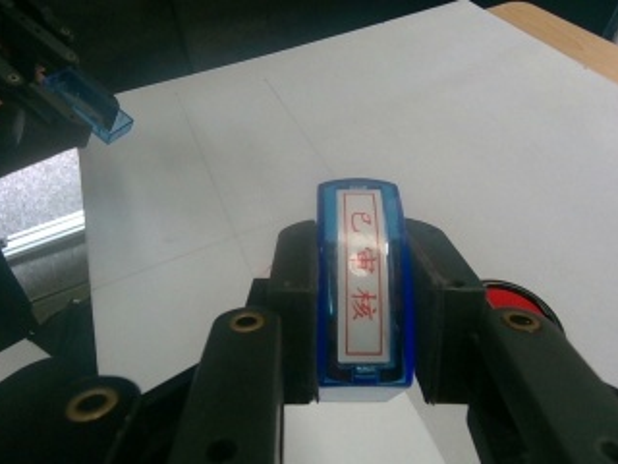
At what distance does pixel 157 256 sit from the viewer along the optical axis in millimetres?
312

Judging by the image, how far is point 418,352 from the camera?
8.5 cm

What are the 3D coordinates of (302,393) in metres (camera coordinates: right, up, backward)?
(-0.001, -0.030, -0.079)

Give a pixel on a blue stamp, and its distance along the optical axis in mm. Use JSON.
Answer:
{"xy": [362, 281], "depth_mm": 89}

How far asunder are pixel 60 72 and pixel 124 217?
115 millimetres

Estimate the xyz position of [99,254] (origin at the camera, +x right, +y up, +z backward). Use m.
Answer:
(-0.157, -0.017, -0.318)

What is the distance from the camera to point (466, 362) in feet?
0.250

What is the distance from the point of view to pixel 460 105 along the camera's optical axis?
0.393m

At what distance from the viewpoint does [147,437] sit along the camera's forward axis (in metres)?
0.060

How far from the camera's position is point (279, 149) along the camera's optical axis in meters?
0.377

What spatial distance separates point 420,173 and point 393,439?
0.205 metres

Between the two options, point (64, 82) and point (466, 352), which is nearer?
point (466, 352)

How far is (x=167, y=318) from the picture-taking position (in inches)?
10.90

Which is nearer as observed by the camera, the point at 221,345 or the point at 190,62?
the point at 221,345

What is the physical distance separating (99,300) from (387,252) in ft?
0.855

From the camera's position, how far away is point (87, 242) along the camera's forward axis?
12.86 inches

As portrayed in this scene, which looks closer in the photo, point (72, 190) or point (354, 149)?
point (354, 149)

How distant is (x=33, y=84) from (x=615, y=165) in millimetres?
417
